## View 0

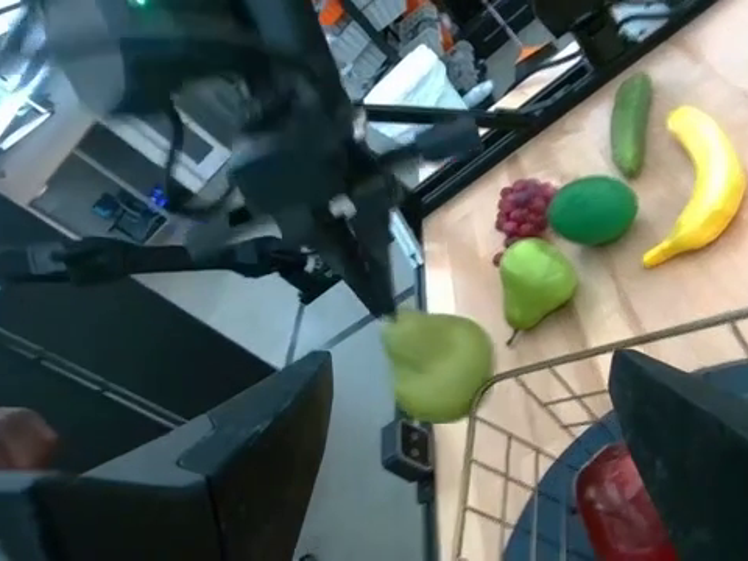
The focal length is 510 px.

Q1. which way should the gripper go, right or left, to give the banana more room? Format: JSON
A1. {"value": "left"}

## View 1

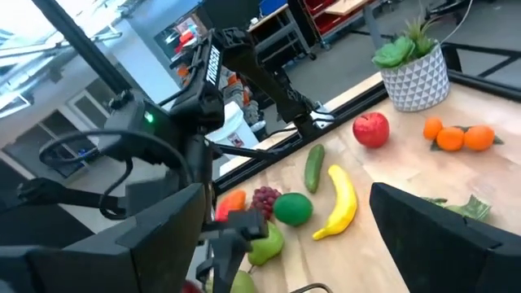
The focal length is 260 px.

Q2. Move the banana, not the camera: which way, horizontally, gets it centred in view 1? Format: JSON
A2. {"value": "left"}

